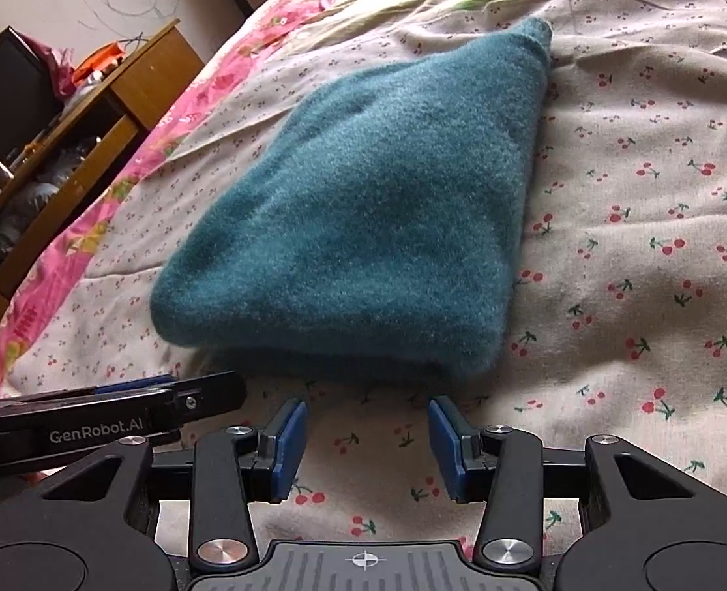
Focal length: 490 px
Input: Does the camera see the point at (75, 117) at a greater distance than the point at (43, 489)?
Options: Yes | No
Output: Yes
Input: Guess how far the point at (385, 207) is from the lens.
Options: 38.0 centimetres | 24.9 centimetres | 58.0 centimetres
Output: 24.9 centimetres
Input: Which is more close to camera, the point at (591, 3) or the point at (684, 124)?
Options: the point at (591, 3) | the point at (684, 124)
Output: the point at (684, 124)
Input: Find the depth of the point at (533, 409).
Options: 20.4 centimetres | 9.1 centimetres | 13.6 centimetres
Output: 20.4 centimetres
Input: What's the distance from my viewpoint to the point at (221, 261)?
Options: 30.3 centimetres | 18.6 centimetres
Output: 30.3 centimetres
